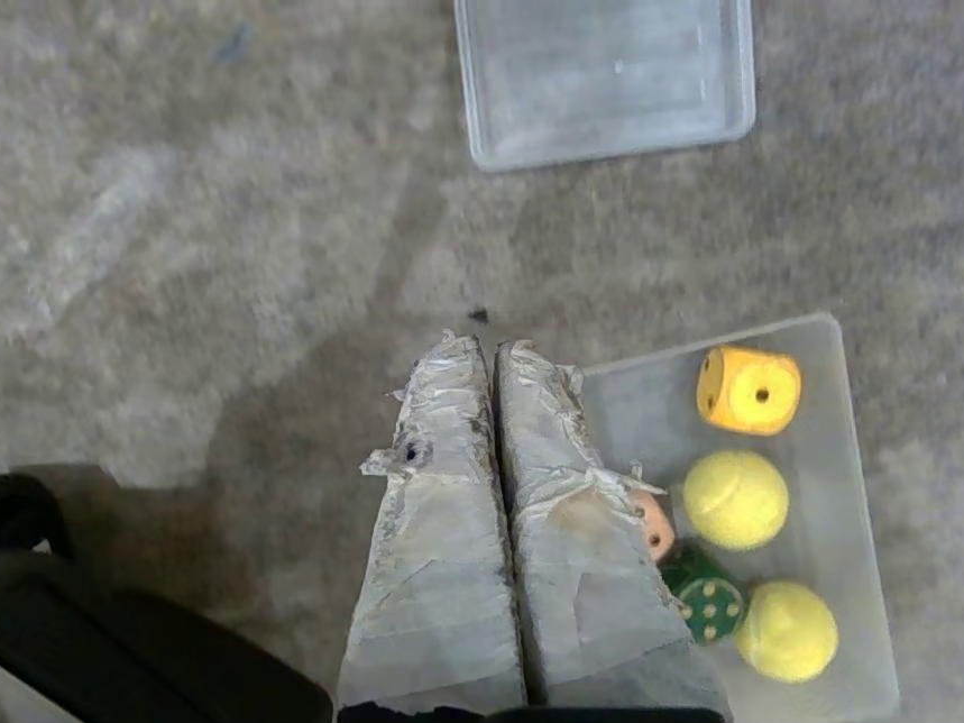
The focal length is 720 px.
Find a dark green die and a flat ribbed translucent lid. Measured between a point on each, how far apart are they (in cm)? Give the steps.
Dark green die: pixel (706, 601), depth ≈ 47.9 cm
Flat ribbed translucent lid: pixel (605, 76), depth ≈ 47.6 cm
Difference in the image plane ≈ 35.4 cm
Depth difference = 47.9 − 47.6 = 0.3 cm
Straight-line distance = √(difference in the image plane² + depth difference²) = √(35.4² + 0.3²) = 35.4 cm
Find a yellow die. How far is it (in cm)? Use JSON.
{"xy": [750, 390], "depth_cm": 45.1}
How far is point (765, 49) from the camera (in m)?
0.469
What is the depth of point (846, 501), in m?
0.450
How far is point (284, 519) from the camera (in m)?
0.541
